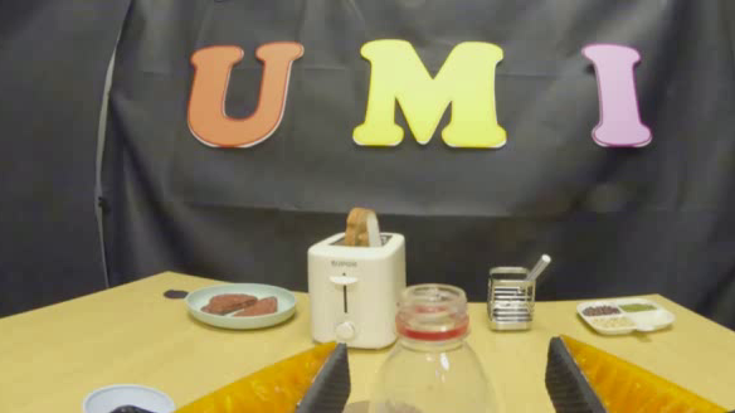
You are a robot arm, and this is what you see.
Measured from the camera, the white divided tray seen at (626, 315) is 56.6cm away.
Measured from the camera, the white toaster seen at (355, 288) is 53.1cm away.
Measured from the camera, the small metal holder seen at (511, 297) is 59.9cm away.
